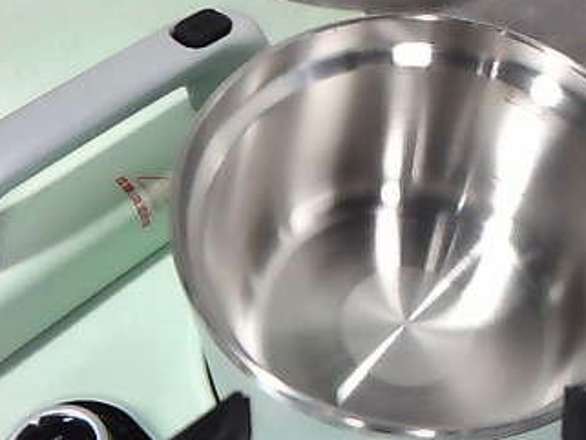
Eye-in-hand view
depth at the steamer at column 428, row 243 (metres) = 0.32
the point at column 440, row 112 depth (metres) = 0.30
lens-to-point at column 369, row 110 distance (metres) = 0.30
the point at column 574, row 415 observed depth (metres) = 0.11
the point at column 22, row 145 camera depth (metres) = 0.28
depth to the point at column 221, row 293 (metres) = 0.26
